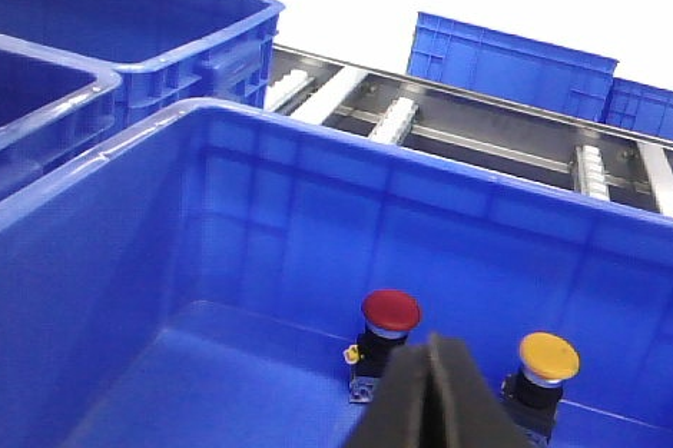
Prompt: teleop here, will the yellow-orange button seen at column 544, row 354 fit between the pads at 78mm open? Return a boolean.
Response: True

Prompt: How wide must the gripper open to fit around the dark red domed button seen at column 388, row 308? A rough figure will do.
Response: It's about 37mm across.

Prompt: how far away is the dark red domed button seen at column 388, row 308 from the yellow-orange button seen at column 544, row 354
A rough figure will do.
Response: Roughly 102mm in a straight line.

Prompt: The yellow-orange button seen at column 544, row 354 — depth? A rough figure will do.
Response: Maybe 438mm.

